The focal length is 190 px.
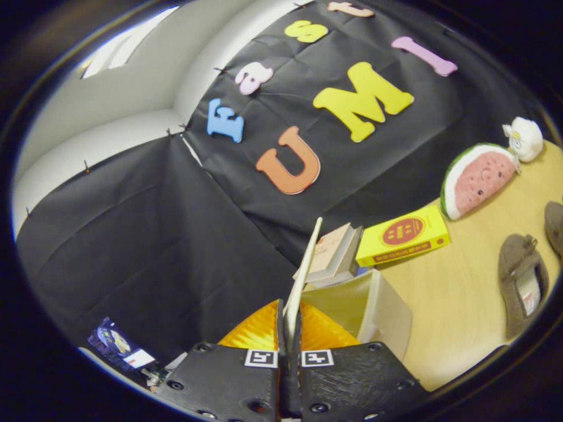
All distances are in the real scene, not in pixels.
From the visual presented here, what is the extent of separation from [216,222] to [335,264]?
2.418 feet

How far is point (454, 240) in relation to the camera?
316mm

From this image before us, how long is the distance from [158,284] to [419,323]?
1040 mm

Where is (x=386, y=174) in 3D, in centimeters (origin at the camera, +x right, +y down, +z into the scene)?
(43.3, -17.5, 68.4)

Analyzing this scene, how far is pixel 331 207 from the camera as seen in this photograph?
0.881 m

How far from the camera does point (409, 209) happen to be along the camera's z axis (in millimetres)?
688

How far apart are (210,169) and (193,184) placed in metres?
0.160

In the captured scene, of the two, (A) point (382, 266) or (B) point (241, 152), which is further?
(B) point (241, 152)

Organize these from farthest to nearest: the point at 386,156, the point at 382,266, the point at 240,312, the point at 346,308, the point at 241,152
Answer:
the point at 241,152, the point at 240,312, the point at 386,156, the point at 382,266, the point at 346,308

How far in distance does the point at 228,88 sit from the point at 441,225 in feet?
4.098

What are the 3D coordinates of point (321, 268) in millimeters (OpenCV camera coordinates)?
(114, 193, 520)

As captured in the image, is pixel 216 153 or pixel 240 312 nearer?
pixel 240 312

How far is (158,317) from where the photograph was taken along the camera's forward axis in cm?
64.7

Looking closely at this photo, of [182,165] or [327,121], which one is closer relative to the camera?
[327,121]

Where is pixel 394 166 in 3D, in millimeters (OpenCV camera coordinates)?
(456, -214, 651)

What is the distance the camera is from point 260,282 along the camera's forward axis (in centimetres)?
96.9

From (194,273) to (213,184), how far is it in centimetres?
61.1

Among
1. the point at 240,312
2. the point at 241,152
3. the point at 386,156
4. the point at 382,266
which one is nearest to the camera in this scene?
the point at 382,266

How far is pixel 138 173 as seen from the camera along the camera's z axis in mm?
882

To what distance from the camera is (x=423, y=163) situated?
579 mm

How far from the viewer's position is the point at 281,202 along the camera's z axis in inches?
39.85

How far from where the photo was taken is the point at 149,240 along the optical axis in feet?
2.619

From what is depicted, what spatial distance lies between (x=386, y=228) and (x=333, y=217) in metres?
0.386
